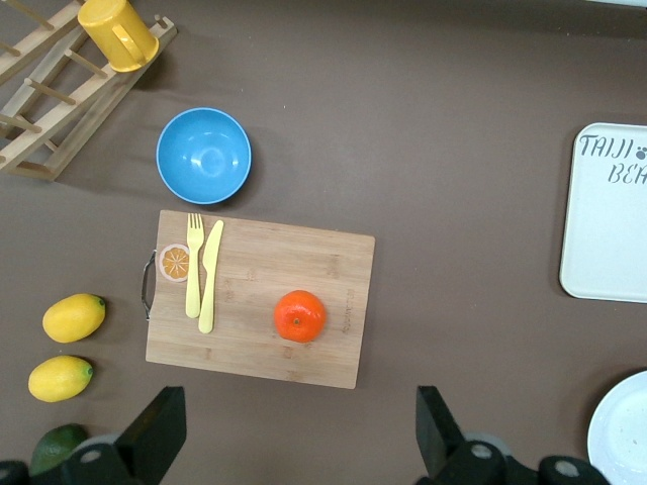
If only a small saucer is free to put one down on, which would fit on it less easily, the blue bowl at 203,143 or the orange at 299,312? the blue bowl
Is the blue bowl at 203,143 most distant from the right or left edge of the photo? right
